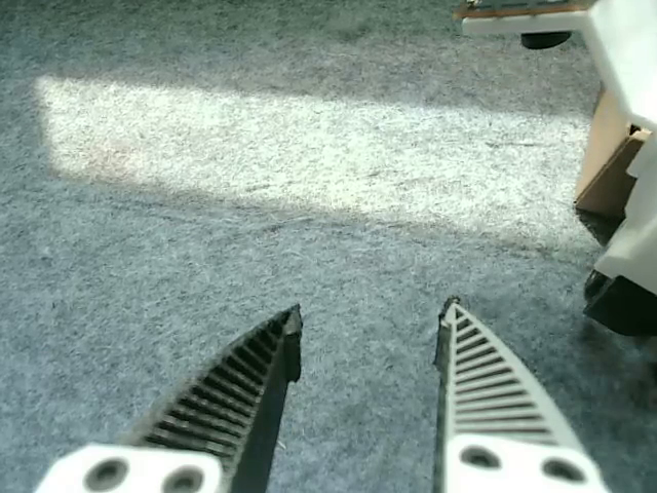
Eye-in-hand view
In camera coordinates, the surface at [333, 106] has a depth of 26.9 cm.
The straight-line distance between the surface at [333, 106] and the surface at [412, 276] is 11.5 cm.
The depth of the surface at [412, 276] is 21.7 cm.
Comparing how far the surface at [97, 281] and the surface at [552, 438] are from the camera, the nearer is the surface at [552, 438].
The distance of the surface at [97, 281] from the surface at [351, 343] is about 12.5 cm.
